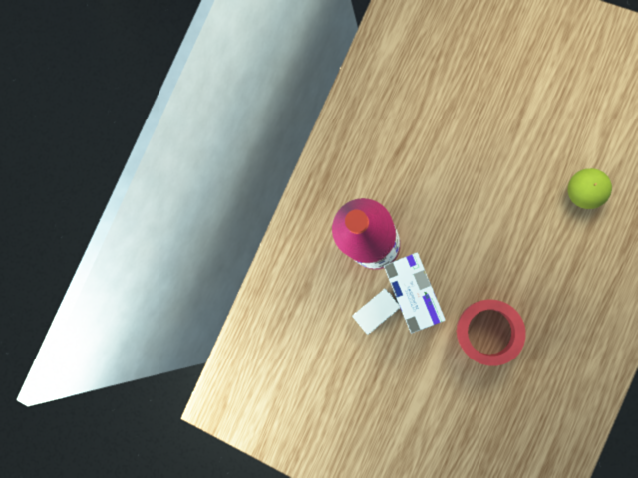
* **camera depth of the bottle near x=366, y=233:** 82.8 cm
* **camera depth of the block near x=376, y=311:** 106.9 cm
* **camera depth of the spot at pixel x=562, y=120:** 107.7 cm
